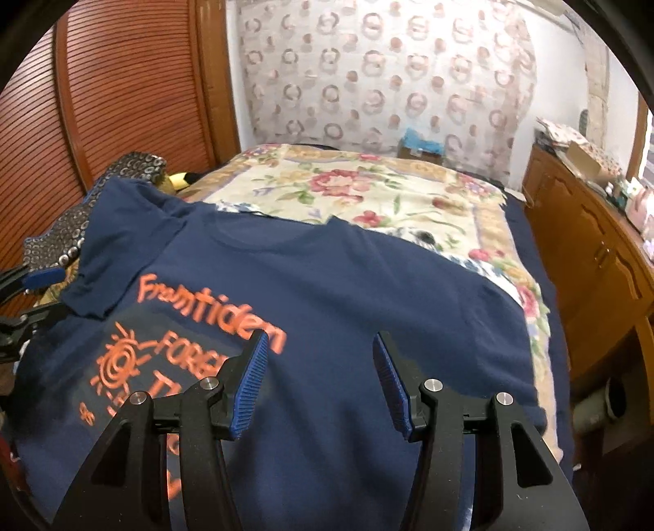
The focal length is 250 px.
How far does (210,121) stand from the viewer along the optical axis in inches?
42.34

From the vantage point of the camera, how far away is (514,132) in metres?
1.213

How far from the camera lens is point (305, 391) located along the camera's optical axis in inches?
6.37

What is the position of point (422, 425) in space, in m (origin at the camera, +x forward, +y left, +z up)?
(0.061, -0.031, -0.046)

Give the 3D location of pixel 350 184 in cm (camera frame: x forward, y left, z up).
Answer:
(99.5, -12.9, 35.7)

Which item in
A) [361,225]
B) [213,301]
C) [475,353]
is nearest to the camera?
[475,353]

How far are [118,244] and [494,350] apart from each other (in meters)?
0.448

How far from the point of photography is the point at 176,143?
3.051 ft

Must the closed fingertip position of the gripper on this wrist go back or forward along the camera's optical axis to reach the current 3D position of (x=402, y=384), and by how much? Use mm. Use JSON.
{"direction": "back", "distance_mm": 53}

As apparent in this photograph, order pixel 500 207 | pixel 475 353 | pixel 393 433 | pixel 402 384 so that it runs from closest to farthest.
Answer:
pixel 402 384
pixel 393 433
pixel 475 353
pixel 500 207

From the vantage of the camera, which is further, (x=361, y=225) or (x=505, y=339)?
(x=361, y=225)

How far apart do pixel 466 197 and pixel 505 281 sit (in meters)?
0.890

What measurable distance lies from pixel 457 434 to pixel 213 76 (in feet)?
7.435

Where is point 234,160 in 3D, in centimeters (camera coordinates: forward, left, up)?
(117.6, 44.1, 57.5)

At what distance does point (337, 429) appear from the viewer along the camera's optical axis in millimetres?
143

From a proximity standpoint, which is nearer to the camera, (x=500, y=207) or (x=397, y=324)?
(x=397, y=324)

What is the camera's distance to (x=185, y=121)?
92.9 cm

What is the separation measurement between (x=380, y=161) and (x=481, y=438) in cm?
127.5

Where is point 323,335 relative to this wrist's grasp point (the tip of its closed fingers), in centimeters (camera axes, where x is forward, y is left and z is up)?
(6.8, -0.2, -1.6)

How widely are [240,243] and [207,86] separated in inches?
48.31

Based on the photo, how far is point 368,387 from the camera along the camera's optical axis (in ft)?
0.540

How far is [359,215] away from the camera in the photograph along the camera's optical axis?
819 mm

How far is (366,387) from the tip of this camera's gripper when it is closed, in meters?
0.068

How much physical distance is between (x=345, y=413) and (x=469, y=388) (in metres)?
0.094

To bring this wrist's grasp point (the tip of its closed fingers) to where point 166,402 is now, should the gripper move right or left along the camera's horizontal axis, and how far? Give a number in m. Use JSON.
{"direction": "left", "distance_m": 0.053}

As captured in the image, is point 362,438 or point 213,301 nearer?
point 362,438

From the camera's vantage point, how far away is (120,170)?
12.88 inches
